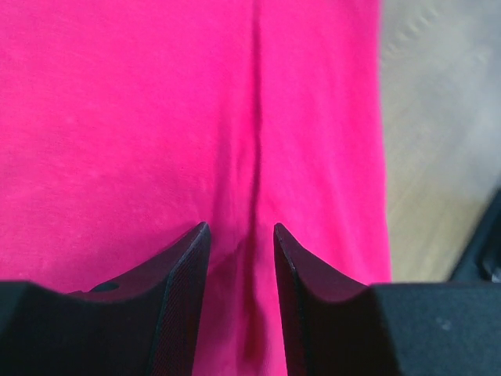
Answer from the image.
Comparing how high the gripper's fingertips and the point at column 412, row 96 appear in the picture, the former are lower.
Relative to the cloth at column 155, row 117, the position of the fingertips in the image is lower.
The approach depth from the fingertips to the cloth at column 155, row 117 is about 37 millimetres.
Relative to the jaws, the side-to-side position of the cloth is 39 millimetres left.
